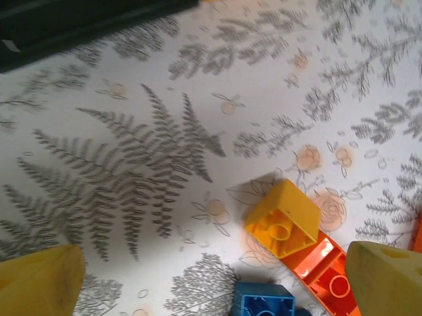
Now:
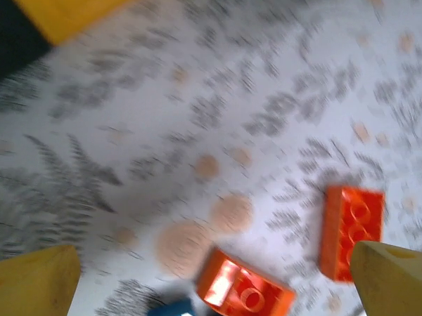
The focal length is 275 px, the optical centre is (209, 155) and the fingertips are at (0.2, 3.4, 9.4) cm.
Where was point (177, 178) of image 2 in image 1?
[278, 162]
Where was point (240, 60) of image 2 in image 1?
[362, 62]
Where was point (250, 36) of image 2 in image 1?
[376, 41]
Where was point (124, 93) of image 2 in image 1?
[244, 66]
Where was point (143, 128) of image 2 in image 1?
[255, 104]
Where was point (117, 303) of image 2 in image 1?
[195, 275]
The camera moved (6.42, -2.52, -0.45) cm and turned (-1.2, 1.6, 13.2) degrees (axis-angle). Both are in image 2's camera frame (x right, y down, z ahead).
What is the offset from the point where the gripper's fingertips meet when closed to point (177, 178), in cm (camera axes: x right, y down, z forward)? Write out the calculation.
Match in image 1: (278, 162)
Lens distortion: small
Corrected for the turn = (278, 162) rotated by (1.2, -1.6, -13.2) degrees = (269, 141)
Shift in x = 269 - 177 = 92 px
Pixels from centre = 269 - 209 = 60 px
Depth = (focal length · move right - pixels from centre · move ahead) / shift = (275 · 6.42 - 60 · (-0.45)) / 92 = (1765.5 - (-27)) / 92 = 1792.5 / 92 = 19.5 cm
Right of the camera = (x - centre x) · depth / focal length = (177 - 209) · 19.5 / 275 = -2.3 cm
Down from the camera = (y - centre y) · depth / focal length = (178 - 155) · 19.5 / 275 = 1.6 cm
Offset = (right, down, depth) - fingertips = (-2.3, 1.6, 19.5) - (0.2, 3.4, 9.4) = (-2.5, -1.8, 10.1) cm
Would closing now pinch that exact spot? no
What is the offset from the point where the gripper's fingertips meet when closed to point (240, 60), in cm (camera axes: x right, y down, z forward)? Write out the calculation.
Match in image 1: (362, 62)
Lens distortion: small
Corrected for the turn = (362, 62) rotated by (1.2, -1.6, -13.2) degrees = (328, 25)
Shift in x = 328 - 240 = 88 px
Pixels from centre = 328 - 209 = 119 px
Depth = (focal length · move right - pixels from centre · move ahead) / shift = (275 · 6.42 - 119 · (-0.45)) / 88 = (1765.5 - (-53.55)) / 88 = 1819.05 / 88 = 20.7 cm
Right of the camera = (x - centre x) · depth / focal length = (240 - 209) · 20.7 / 275 = 2.3 cm
Down from the camera = (y - centre y) · depth / focal length = (60 - 155) · 20.7 / 275 = -7.2 cm
Offset = (right, down, depth) - fingertips = (2.3, -7.2, 20.7) - (0.2, 3.4, 9.4) = (2.1, -10.6, 11.3) cm
Would closing now pinch that exact spot? no
